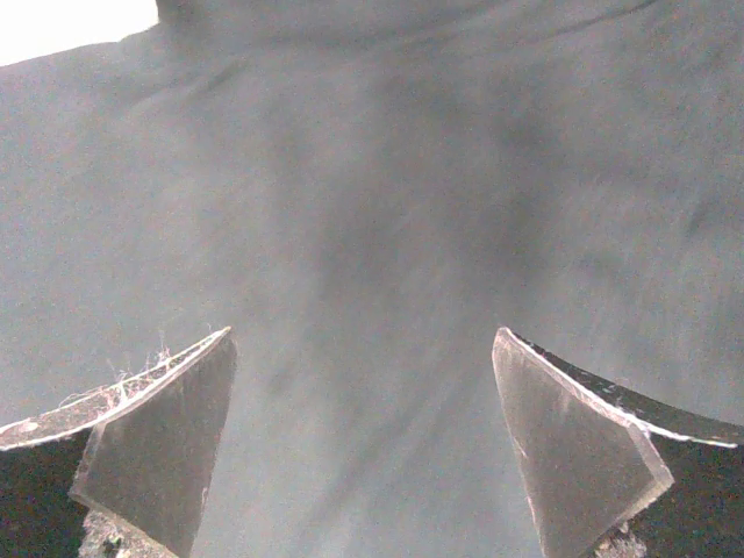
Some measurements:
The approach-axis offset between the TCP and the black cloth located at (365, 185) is 7.5cm.
